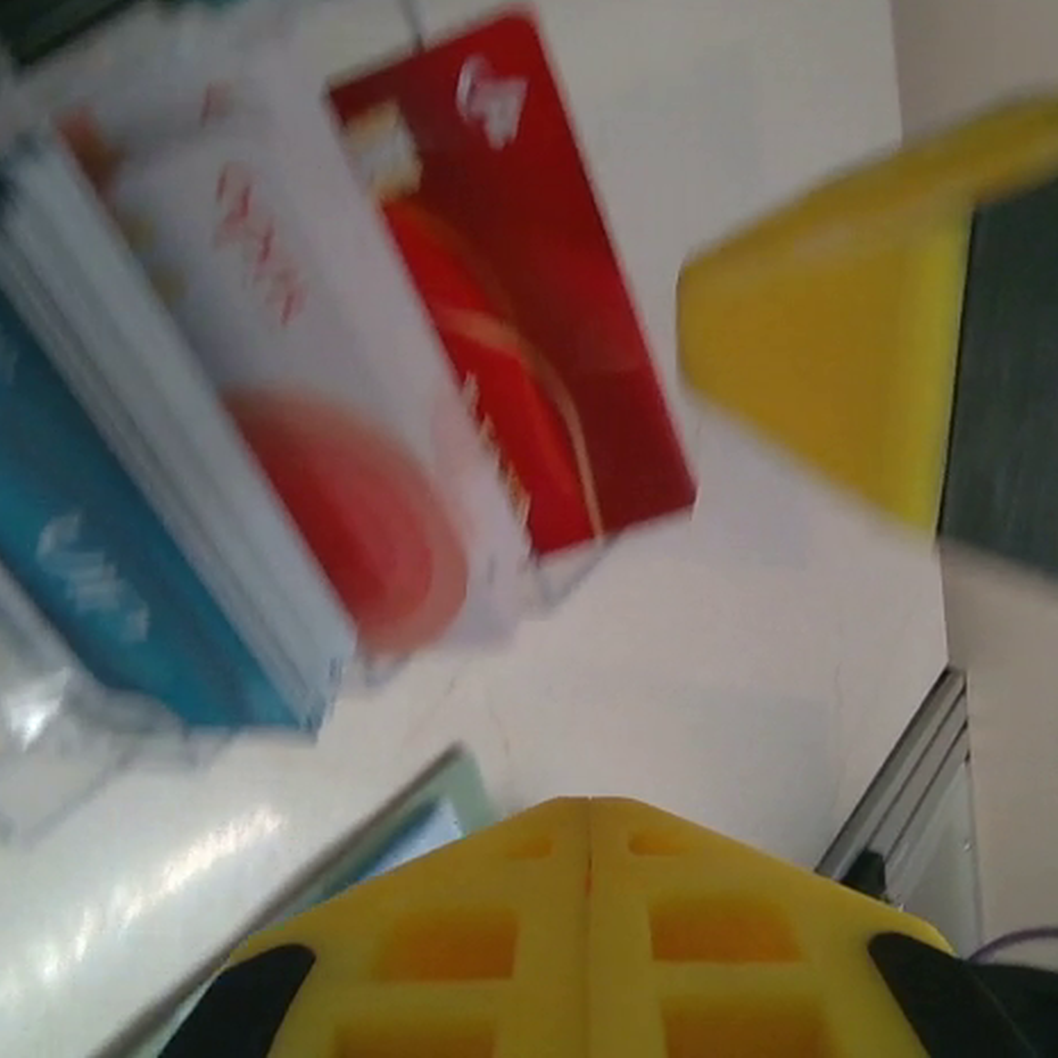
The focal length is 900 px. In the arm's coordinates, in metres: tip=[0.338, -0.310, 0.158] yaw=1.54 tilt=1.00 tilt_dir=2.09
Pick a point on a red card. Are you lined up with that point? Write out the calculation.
Red card: at (519, 285)
Spot straight below the gripper: (144, 722)
Offset right in the picture ~ 0.031 m
Offset up in the picture ~ 0.071 m
Picture right, in the arm's axes = (cos(yaw), sin(yaw)) = (cos(1.54), sin(1.54)) = (0.031, 1.000)
Picture up, in the arm's axes = (-sin(yaw), cos(yaw)) = (-1.000, 0.031)
Move = offset right * picture right + offset up * picture up = 0.031 * (0.031, 1.000) + 0.071 * (-1.000, 0.031) = (-0.070, 0.033) m
Target = tip + move = (0.338, -0.310) + (-0.070, 0.033) = (0.268, -0.277) m
Distance to move = sqrt((-0.070)**2 + 0.033**2) = 0.077 m
Lined up (within 0.02 m)? 0.077 >= 0.02, so no
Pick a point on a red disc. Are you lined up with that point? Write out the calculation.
Red disc: at (299, 406)
Spot straight below the gripper: (144, 722)
Offset right in the picture ~ 0.002 m
Offset up in the picture ~ 0.051 m
Picture right, in the arm's axes = (cos(yaw), sin(yaw)) = (cos(1.54), sin(1.54)) = (0.031, 1.000)
Picture up, in the arm's axes = (-sin(yaw), cos(yaw)) = (-1.000, 0.031)
Move = offset right * picture right + offset up * picture up = 0.002 * (0.031, 1.000) + 0.051 * (-1.000, 0.031) = (-0.051, 0.004) m
Target = tip + move = (0.338, -0.310) + (-0.051, 0.004) = (0.287, -0.306) m
Distance to move = sqrt((-0.051)**2 + 0.004**2) = 0.051 m
Lined up (within 0.02 m)? 0.051 >= 0.02, so no
